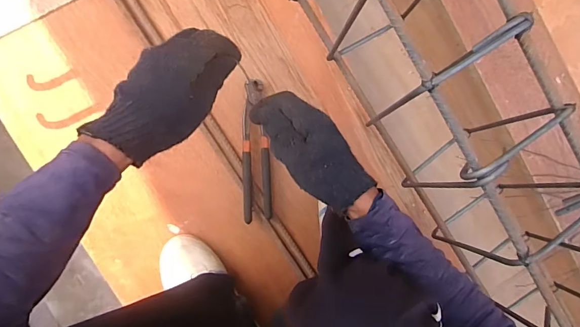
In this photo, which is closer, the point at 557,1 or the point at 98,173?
the point at 98,173

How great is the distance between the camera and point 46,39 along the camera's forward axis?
666 millimetres

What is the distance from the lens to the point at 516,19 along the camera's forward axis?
0.335m

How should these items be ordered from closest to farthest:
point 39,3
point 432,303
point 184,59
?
point 432,303, point 184,59, point 39,3

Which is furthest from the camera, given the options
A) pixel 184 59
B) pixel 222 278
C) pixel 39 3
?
pixel 39 3

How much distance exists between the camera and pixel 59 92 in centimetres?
67.0

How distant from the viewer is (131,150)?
13.78 inches

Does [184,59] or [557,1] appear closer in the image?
[184,59]

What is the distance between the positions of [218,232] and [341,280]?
0.425 metres

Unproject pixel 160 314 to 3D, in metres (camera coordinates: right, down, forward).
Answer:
(-0.139, 0.166, 0.447)

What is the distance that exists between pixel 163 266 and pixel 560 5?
830mm

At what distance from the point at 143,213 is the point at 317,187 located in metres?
0.393

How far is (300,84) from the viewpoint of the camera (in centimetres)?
65.1

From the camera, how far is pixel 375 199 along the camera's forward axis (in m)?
0.379

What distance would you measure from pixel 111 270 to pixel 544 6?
2.891 ft

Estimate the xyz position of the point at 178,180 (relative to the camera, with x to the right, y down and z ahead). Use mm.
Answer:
(-176, 27, 663)

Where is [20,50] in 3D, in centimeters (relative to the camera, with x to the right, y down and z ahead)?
(-41.0, -17.5, 66.6)

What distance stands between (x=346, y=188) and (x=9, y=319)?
282 millimetres

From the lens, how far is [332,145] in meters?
0.387

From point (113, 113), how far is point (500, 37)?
14.03 inches

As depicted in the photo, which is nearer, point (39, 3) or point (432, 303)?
point (432, 303)

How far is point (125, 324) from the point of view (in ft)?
1.338

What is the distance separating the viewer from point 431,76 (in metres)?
0.332
